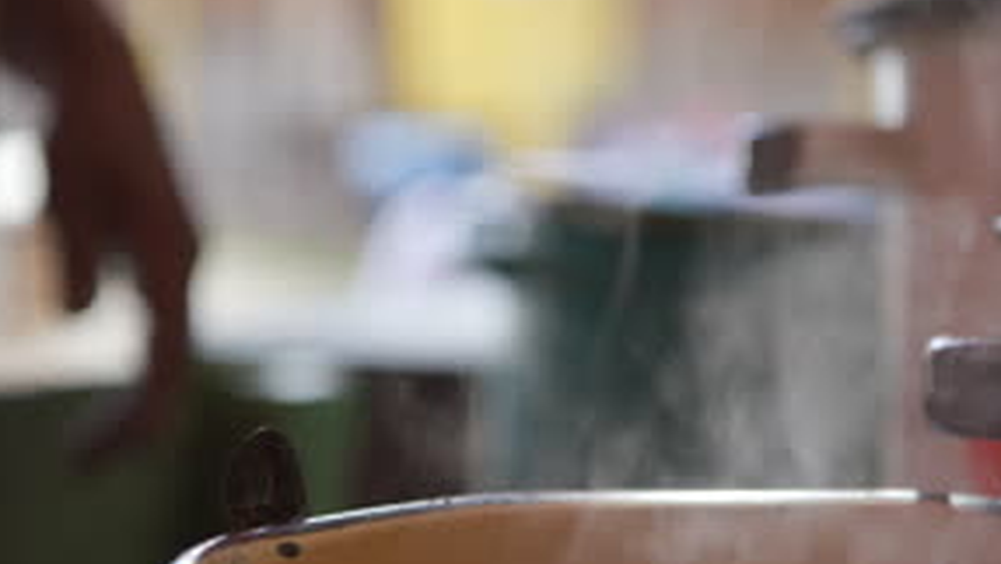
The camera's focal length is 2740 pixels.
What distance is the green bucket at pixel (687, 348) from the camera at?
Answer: 1.65 m
